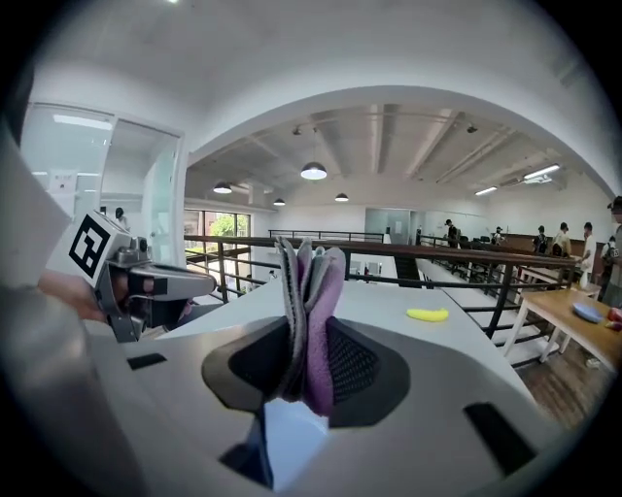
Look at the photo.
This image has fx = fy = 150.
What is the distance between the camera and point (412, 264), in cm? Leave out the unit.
488.4
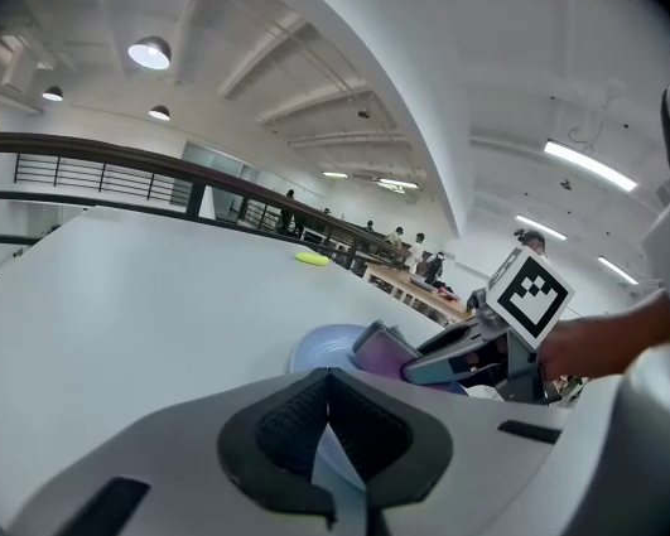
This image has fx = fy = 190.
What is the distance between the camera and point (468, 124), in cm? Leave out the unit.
246.5
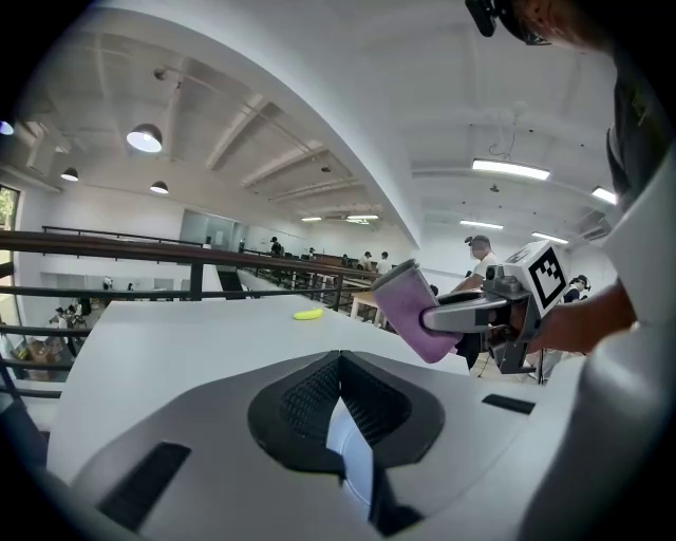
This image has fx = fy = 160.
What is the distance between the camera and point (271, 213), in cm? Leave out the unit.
583.4
